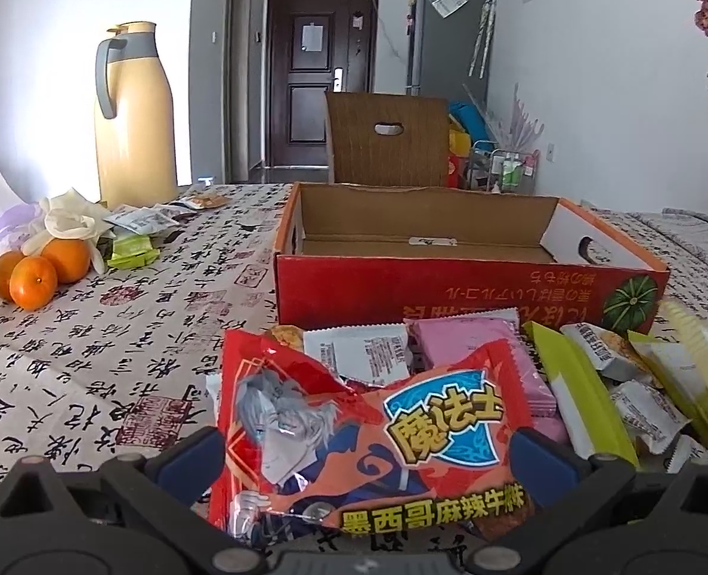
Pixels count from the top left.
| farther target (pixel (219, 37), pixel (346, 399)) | Pixel (219, 37) |
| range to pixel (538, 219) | 0.53m |
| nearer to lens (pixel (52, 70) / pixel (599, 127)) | Pixel (599, 127) |
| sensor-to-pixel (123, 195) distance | 0.63m |
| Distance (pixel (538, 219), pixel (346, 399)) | 0.44m |
